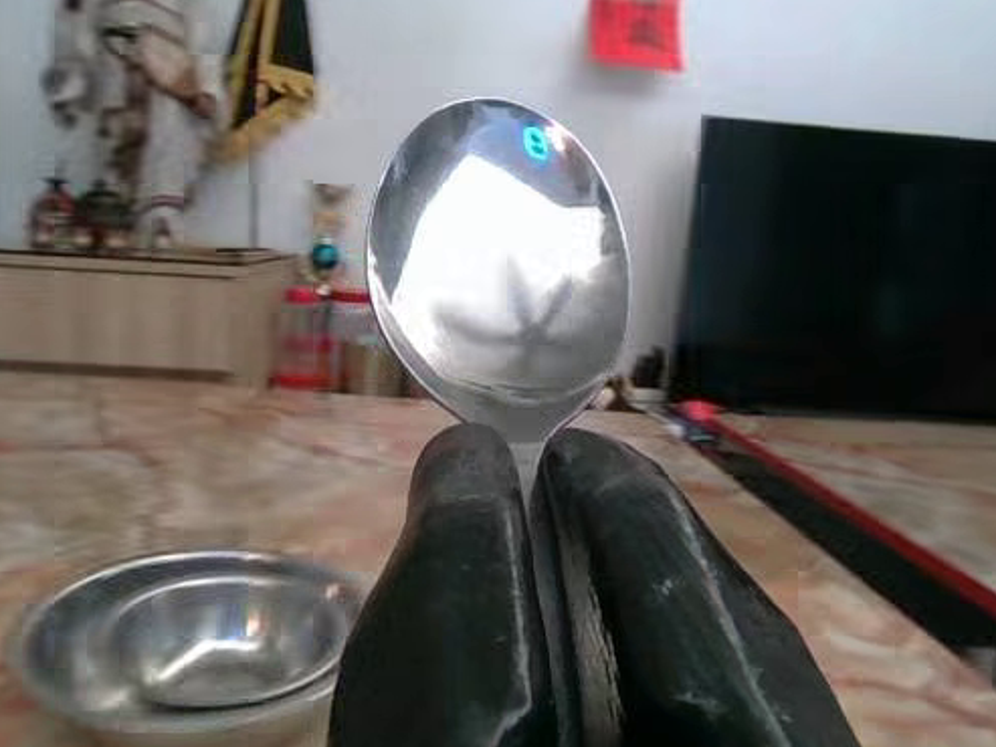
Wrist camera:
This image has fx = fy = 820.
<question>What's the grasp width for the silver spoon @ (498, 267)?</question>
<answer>I'd estimate 0.05 metres.</answer>
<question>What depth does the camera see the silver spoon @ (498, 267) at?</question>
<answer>Close to 0.12 metres.</answer>
